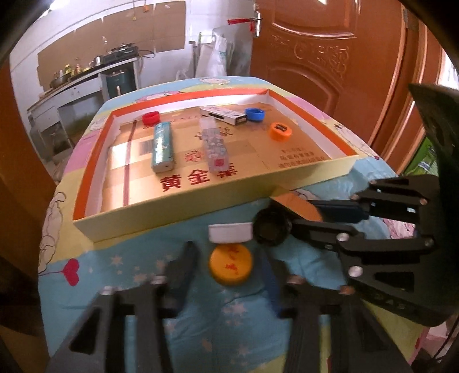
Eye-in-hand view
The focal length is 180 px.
Input: Is the yellow-orange cap @ (230, 262) thinner than 1cm across? Yes or no?
Output: No.
Input: To end up at the yellow-orange cap @ (230, 262), should the shallow orange-rimmed box @ (134, 215) be nudged left or right?
Output: right
Input: what move in the camera's directions, left/right, up/down and forward/back, gets the yellow-orange cap @ (230, 262) to where the orange cap @ (279, 131) is? (in cm) Roughly is fine. Positive means right and down and forward.
Output: [+7, -13, +10]
Input: hey, quick one: if someone slid the orange cap @ (279, 131) over to the shallow orange-rimmed box @ (134, 215), would it be getting closer to the camera or farther from it?
Output: closer
Input: Against the orange cap @ (279, 131), is the shallow orange-rimmed box @ (134, 215) down or up in the picture?
Output: down
